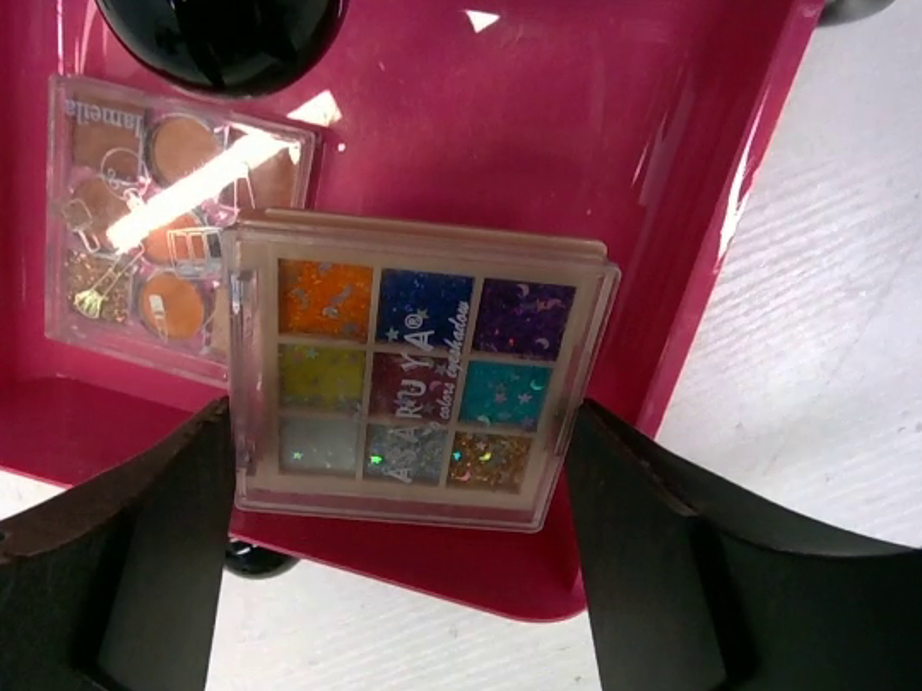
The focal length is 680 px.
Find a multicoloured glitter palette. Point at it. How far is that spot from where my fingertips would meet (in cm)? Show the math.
Where the fingertips would meet: pixel (399, 422), depth ≈ 14.9 cm
Multicoloured glitter palette: pixel (409, 358), depth ≈ 13.2 cm
Forward = object depth - fingertip depth = 13.2 - 14.9 = -1.7 cm
Right of the fingertips ≈ 0.2 cm
Down from the fingertips ≈ -1.5 cm
Distance = √(forward² + right² + down²) = √((-1.7)² + 0.2² + (-1.5)²) = 2.3 cm
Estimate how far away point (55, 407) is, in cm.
18.0
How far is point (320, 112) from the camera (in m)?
0.165
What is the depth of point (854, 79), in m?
0.155
